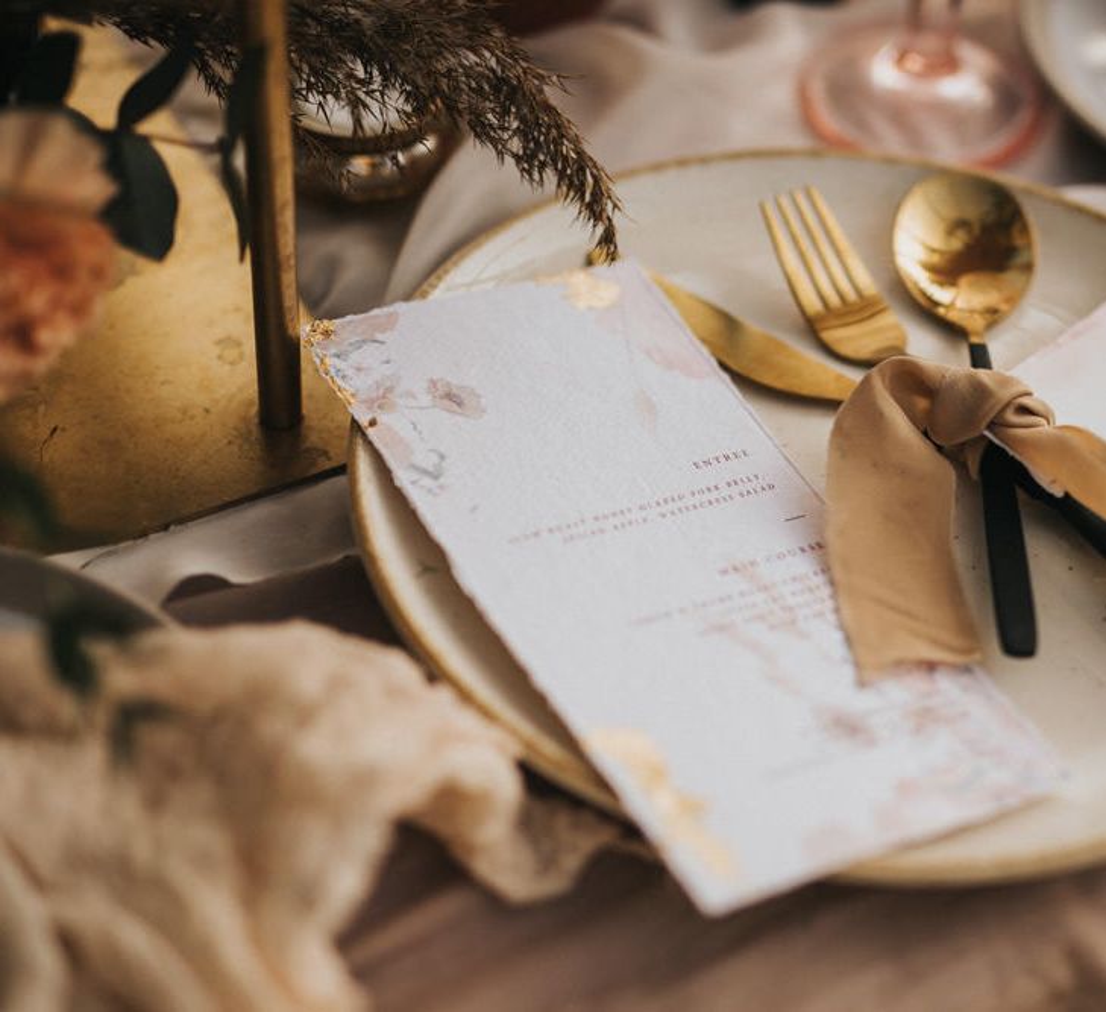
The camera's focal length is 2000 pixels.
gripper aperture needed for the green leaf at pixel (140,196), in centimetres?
2.0 centimetres
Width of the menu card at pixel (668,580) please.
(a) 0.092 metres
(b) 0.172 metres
a
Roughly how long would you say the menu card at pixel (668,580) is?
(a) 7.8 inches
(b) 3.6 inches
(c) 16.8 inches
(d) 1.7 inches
a
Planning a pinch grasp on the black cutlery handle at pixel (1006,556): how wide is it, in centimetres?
1.0 centimetres
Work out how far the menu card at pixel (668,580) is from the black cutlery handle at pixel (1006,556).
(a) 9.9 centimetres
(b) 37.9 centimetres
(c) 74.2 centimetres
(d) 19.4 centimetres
a
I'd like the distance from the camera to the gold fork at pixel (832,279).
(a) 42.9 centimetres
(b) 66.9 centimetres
b
